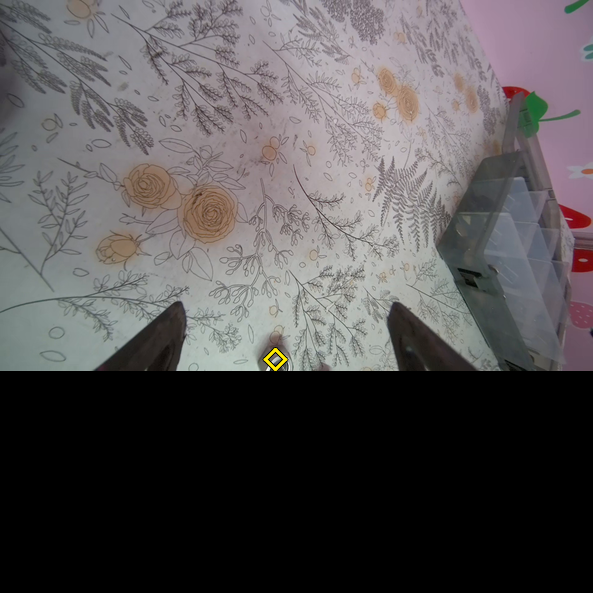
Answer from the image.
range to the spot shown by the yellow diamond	158 mm
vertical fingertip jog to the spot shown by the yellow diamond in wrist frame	Down: 87 mm
